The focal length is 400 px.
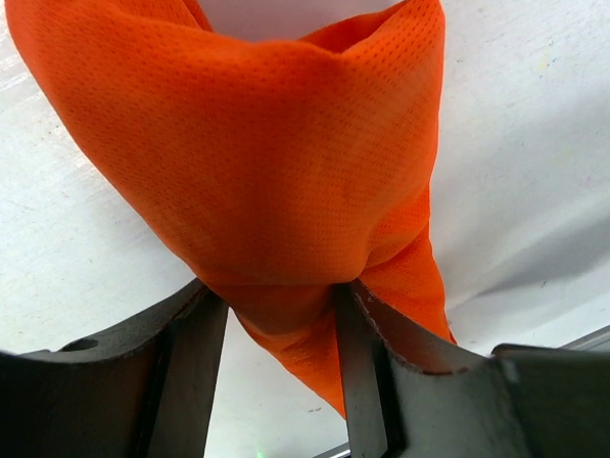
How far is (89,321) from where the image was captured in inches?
6.28

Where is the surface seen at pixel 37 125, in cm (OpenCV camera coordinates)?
(-7.2, -2.8, 10.5)

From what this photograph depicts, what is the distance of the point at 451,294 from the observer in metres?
0.216

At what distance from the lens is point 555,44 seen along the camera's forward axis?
0.427 feet

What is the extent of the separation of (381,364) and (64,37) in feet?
0.273

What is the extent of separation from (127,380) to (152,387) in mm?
12

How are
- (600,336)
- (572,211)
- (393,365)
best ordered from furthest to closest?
1. (600,336)
2. (572,211)
3. (393,365)

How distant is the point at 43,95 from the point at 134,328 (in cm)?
6.6

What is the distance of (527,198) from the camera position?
7.07 inches

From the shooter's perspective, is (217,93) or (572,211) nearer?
(217,93)

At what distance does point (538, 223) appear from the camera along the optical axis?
0.194m

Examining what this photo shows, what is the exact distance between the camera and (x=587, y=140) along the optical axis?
0.164 m

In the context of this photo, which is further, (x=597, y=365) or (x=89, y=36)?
(x=89, y=36)

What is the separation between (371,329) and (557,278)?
0.201 metres

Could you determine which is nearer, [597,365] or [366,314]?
[597,365]

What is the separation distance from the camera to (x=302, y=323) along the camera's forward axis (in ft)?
0.451

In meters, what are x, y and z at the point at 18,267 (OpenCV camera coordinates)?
(-0.098, 0.013, 0.133)

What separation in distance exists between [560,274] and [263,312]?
0.194m

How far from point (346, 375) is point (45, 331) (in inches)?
4.91

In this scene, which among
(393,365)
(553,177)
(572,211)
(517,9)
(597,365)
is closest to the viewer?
(597,365)

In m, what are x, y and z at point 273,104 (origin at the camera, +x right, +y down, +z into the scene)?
(-0.006, -0.024, 0.077)

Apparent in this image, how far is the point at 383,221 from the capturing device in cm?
12.3

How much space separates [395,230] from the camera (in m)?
0.133
